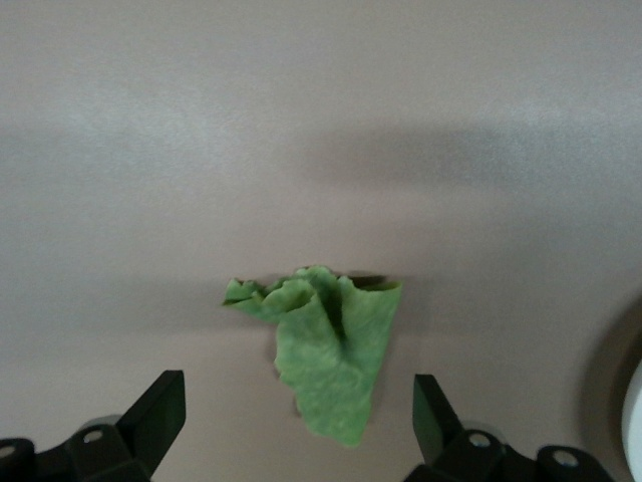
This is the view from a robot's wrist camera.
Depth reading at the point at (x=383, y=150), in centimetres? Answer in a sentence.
It's 22.1 centimetres away.

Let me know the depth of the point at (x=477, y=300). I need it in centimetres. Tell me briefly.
About 24.3 centimetres from the camera.

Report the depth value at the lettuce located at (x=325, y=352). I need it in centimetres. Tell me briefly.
About 22.9 centimetres.

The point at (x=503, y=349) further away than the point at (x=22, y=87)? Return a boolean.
true

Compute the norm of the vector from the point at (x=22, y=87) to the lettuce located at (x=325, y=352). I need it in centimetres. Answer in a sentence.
It's about 22.5 centimetres.

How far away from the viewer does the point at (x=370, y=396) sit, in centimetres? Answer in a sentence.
The depth is 23.9 centimetres.

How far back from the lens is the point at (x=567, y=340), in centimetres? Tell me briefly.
24.9 centimetres or so.

